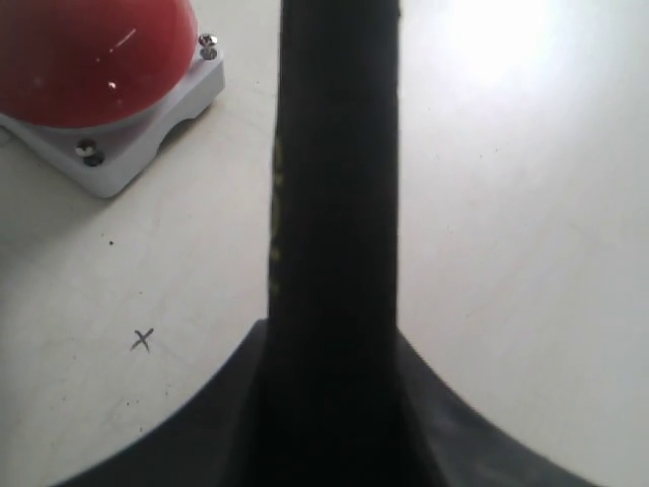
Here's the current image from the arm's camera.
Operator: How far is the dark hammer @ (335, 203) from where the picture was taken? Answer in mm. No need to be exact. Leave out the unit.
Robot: 80
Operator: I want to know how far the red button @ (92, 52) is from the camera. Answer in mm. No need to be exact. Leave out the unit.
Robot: 178
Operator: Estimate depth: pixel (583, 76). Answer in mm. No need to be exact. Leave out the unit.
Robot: 300
